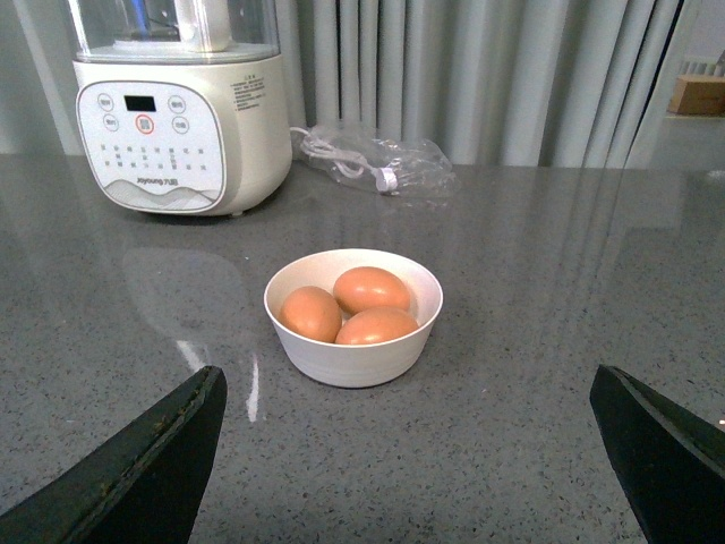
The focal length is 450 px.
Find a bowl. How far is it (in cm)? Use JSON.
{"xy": [335, 365], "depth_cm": 26.9}
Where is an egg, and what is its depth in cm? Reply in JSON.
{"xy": [310, 314], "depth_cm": 29.1}
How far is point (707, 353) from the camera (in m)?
0.320
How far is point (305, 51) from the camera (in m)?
0.654
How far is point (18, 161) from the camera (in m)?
0.732
